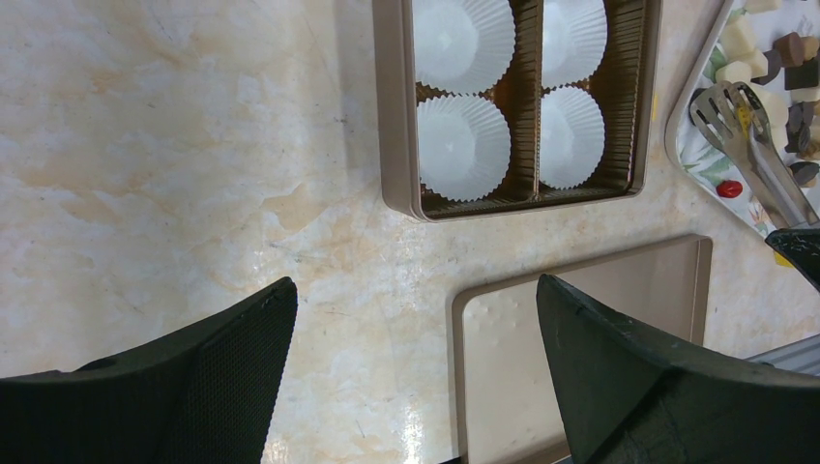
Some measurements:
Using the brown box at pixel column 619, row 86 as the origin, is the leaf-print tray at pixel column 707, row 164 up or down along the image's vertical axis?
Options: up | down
down
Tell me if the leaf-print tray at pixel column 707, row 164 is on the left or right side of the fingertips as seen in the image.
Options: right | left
right
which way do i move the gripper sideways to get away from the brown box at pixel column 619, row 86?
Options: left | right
left
